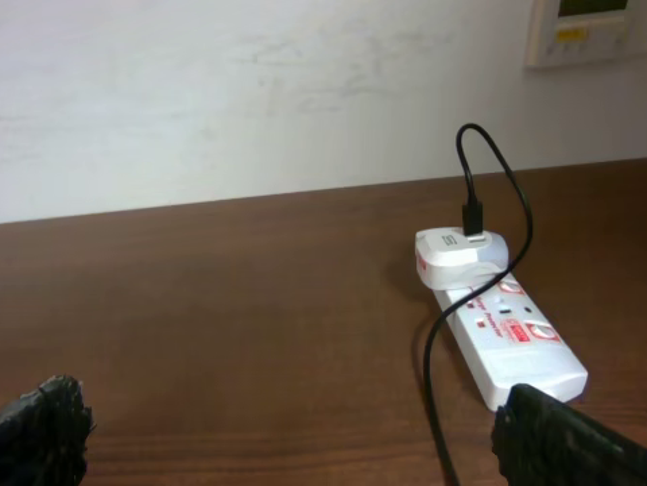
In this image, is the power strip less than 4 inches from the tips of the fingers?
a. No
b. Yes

a. No

